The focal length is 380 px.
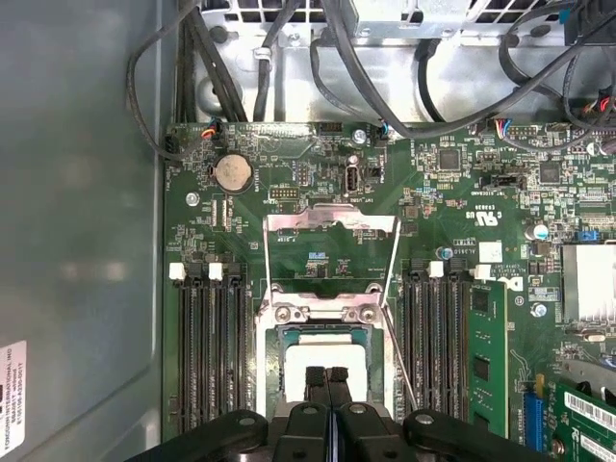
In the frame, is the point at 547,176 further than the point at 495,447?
Yes

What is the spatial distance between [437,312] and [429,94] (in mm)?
130

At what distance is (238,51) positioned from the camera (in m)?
0.238

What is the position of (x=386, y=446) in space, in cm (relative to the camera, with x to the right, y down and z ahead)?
(2.0, 5.1, 9.2)

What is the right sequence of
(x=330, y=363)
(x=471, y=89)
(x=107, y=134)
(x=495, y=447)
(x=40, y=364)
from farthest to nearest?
1. (x=471, y=89)
2. (x=330, y=363)
3. (x=107, y=134)
4. (x=40, y=364)
5. (x=495, y=447)

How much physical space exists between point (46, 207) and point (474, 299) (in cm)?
19.4

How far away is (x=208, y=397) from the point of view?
20.9cm

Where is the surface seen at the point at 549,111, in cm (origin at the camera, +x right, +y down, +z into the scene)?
(15.0, -7.6, 23.2)

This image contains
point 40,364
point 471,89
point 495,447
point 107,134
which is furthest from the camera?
point 471,89

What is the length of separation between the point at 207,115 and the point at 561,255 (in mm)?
224

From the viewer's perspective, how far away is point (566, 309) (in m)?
0.210

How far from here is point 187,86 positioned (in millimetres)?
233

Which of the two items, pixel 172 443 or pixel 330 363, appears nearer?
pixel 172 443

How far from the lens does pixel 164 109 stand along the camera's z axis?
0.713 feet

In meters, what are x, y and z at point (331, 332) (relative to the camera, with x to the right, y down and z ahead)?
(0.014, 0.053, 0.207)

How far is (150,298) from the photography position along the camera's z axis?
8.03 inches

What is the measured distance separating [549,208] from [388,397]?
0.140 meters

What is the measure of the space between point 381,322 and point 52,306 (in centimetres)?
15.4

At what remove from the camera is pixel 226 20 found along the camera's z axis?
0.224m

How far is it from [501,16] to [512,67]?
0.128 ft

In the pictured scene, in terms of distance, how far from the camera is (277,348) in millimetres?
209

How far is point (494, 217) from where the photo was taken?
8.51 inches

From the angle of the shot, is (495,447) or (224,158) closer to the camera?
(495,447)
